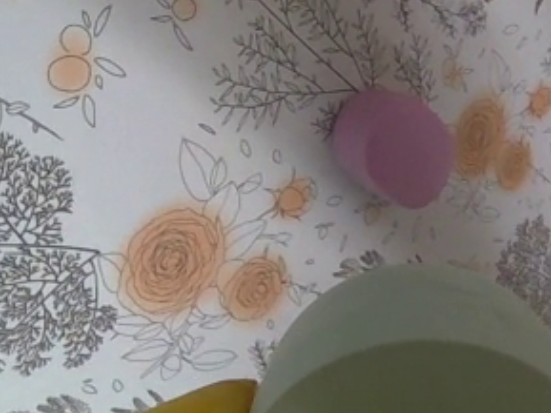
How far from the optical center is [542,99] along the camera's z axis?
393 mm

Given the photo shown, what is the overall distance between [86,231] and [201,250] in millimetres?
45

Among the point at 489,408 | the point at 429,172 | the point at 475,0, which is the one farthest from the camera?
the point at 475,0

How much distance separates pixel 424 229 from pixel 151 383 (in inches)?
5.81

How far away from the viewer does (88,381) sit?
0.269 m

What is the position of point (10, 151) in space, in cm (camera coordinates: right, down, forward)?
(-7.5, -1.6, 22.8)

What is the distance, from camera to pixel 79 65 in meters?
0.231

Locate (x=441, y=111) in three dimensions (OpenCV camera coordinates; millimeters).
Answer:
(78, -45, 342)

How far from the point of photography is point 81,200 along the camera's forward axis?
246mm

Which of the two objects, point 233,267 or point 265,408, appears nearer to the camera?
point 265,408

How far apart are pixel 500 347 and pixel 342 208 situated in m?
0.246

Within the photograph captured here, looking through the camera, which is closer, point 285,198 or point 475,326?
point 475,326

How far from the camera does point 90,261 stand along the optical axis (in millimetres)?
255

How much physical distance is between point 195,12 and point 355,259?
13.8 centimetres

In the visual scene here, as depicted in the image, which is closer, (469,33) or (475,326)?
(475,326)

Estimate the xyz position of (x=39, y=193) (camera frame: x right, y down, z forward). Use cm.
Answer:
(-6.9, -0.5, 23.7)

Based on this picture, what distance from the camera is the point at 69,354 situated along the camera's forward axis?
26.1 centimetres

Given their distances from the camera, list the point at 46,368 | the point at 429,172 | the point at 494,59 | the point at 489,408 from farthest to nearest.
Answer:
the point at 494,59, the point at 429,172, the point at 46,368, the point at 489,408

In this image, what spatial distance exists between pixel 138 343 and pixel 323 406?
20.8 centimetres

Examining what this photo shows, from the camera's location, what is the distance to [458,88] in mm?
345

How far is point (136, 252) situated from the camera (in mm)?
265

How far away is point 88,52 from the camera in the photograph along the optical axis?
23.2 centimetres

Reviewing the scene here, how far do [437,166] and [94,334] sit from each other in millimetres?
148
